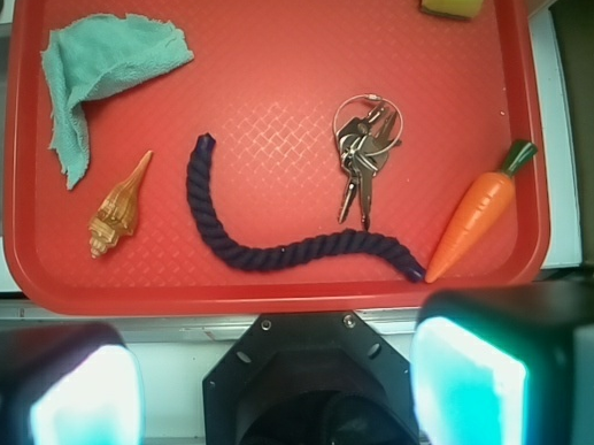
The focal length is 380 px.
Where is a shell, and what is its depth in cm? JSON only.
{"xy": [120, 209], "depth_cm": 25.8}
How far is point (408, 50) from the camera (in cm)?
30.1
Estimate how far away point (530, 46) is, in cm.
29.3
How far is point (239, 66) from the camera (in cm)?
29.5
